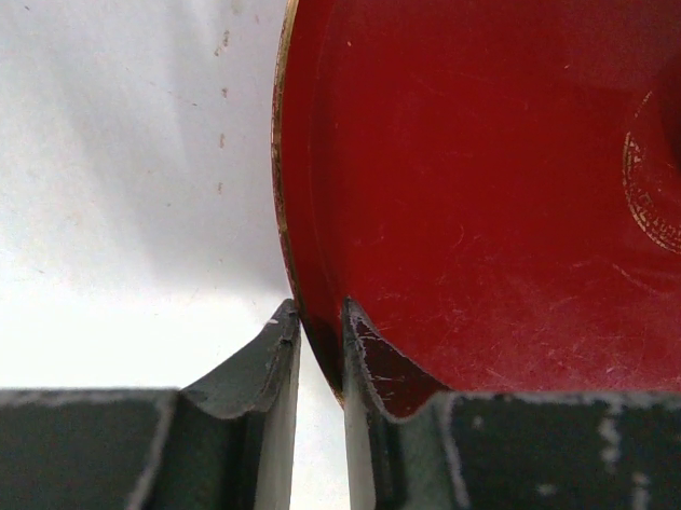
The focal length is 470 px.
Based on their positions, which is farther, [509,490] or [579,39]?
[579,39]

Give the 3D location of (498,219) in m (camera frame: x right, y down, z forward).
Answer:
(0.053, -0.012, 0.158)

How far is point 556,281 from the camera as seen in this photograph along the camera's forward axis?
164 mm

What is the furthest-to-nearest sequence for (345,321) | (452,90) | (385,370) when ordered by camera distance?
(452,90) → (345,321) → (385,370)

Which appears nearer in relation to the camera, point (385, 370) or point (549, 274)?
point (385, 370)

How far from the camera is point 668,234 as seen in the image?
0.17 m

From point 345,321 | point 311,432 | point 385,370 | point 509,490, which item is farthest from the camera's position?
point 311,432

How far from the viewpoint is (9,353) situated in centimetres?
15.4

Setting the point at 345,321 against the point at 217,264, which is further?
the point at 217,264

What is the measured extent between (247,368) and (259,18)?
0.11 meters

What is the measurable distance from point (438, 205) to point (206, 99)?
0.271 feet

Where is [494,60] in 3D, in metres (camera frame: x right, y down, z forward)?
(0.049, -0.062, 0.148)

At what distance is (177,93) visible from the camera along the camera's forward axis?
0.15 metres

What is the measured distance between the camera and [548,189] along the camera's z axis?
0.519 feet

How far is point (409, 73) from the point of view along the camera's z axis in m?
0.14

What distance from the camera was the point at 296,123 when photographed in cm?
14.0

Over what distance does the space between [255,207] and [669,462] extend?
136 millimetres

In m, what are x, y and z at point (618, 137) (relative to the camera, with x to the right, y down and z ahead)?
(0.093, -0.039, 0.157)

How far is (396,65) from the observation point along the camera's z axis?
14.4cm

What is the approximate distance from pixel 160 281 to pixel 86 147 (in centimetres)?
4.9

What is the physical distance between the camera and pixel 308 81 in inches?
5.50

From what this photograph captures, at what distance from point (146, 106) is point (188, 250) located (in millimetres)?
48
